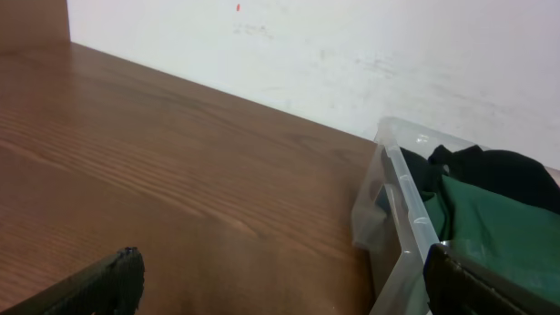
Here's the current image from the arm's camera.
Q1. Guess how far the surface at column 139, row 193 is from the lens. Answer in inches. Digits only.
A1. 12.9

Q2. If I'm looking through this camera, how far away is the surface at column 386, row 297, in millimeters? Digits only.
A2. 231

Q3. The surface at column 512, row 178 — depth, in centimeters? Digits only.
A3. 29.4

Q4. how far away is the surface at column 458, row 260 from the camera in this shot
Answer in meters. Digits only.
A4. 0.078

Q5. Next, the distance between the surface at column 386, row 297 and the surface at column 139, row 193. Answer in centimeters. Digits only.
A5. 26.8

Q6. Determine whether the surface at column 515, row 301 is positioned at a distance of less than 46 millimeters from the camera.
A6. No.

